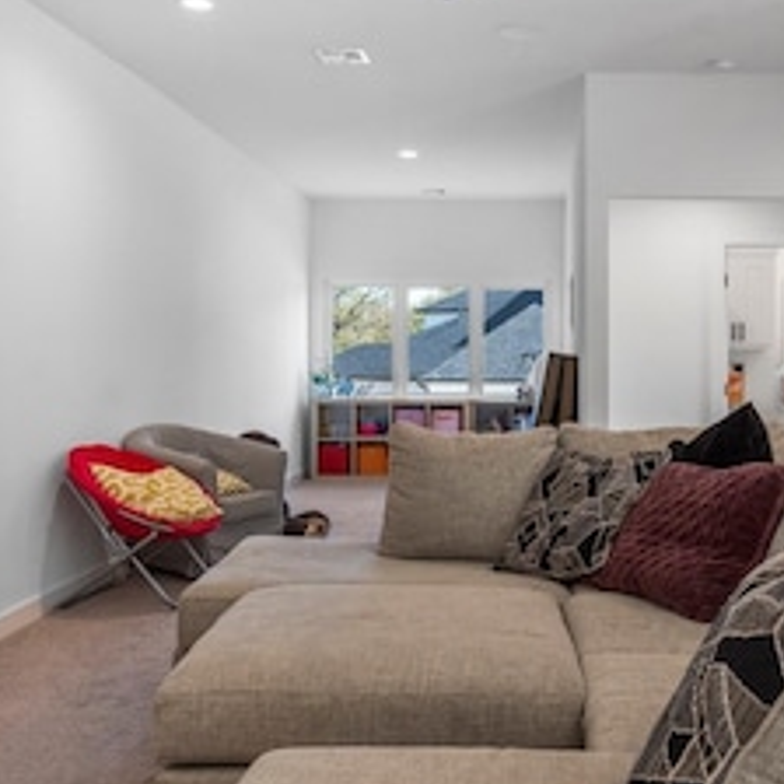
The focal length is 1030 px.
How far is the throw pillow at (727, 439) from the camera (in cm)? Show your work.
Edges: (669, 448), (770, 437)
Actual size: about 29.6 cm
Size in the image = sqrt((770 - 669)^2 + (448 - 437)^2) = 102 px
Depth = focal length * actual size / size in the image = 1030 * 29.6 / 102 = 298.9 cm
